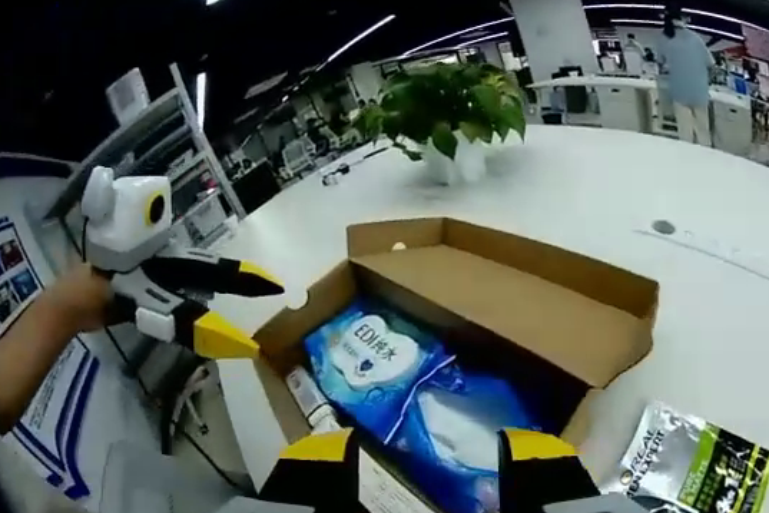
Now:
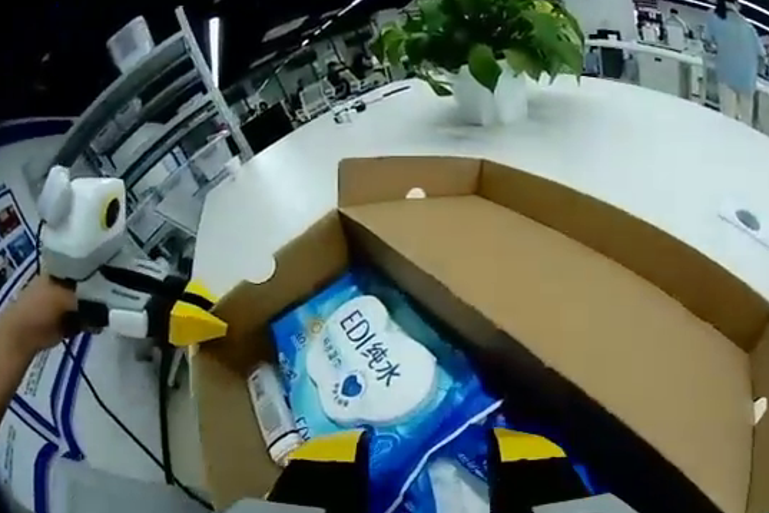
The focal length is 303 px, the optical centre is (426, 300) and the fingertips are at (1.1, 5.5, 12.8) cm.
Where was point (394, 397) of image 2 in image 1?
[394, 366]
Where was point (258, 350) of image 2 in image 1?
[294, 358]
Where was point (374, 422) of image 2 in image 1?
[382, 384]
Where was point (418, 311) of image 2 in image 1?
[405, 319]
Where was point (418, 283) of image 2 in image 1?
[405, 298]
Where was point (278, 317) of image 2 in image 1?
[308, 334]
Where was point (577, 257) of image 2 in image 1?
[513, 277]
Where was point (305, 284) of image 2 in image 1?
[327, 311]
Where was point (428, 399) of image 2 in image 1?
[414, 364]
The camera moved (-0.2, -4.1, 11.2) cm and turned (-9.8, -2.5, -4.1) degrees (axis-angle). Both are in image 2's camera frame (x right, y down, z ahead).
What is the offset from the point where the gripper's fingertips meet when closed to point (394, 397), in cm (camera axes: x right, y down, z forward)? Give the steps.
Match in image 1: (394, 366)
Lens distortion: small
Corrected for the turn = (394, 366) rotated by (9.8, 2.5, 4.1) degrees = (405, 311)
Shift in y = 311 − 397 = -86 px
Pixels from centre = 311 − 300 = 11 px
Depth = (focal length × move down − pixels from centre × move ahead) ÷ shift = (303 × (-4.1) − 11 × 11.2) ÷ (-86) = (-1242.3 − 123.2) ÷ (-86) = -1365.5 ÷ (-86) = 15.9 cm
Right of the camera ≈ -1.8 cm
Down from the camera ≈ 5.3 cm
From the fingertips = (right, down, depth) − fingertips = (-1.8, 5.3, 15.9) − (1.1, 5.5, 12.8) = (-2.9, -0.2, 3.1) cm
If I closed now, would that point be between the fingertips? no
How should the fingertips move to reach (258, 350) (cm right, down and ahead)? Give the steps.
Match in image 1: (294, 358)
Lens distortion: large, but it mostly cancels out here
Corrected for the turn = (294, 358) rotated by (9.8, 2.5, 4.1) degrees = (309, 296)
Shift in y = 296 − 350 = -54 px
Pixels from centre = 296 − 300 = -4 px
Depth = (focal length × move down − pixels from centre × move ahead) ÷ shift = (303 × (-4.1) − (-4) × 11.2) ÷ (-54) = (-1242.3 − (-44.8)) ÷ (-54) = -1197.5 ÷ (-54) = 22.2 cm
Right of the camera ≈ -14.0 cm
Down from the camera ≈ 4.2 cm
From the fingertips = (right, down, depth) − fingertips = (-14.0, 4.2, 22.2) − (1.1, 5.5, 12.8) = (-15.1, -1.3, 9.4) cm
If I closed now, would that point be between the fingertips? no
